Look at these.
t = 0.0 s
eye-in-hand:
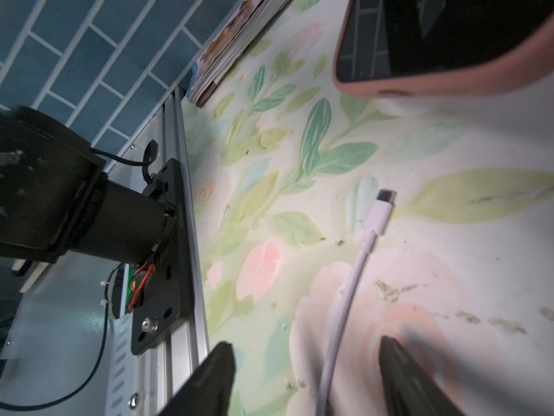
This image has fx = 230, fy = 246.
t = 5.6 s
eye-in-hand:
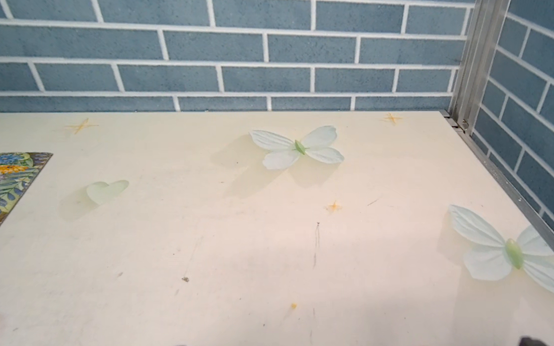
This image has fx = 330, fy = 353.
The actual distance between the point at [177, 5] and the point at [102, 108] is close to 170mm.
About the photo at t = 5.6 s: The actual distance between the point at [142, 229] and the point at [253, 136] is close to 165mm.
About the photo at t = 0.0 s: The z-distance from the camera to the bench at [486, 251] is 85mm.
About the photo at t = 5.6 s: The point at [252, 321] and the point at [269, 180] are 147mm apart.
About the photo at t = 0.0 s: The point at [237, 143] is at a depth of 240mm.
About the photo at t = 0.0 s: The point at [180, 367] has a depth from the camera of 81mm.
